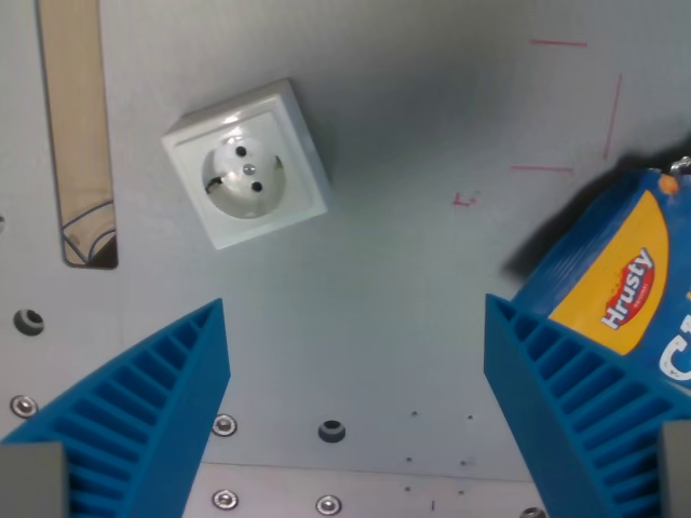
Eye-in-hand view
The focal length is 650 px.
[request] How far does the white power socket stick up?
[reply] 5.1 cm
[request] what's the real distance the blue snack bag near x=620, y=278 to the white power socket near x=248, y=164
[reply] 20.3 cm
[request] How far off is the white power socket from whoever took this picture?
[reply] 32.5 cm
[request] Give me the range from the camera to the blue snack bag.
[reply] 35.0 cm
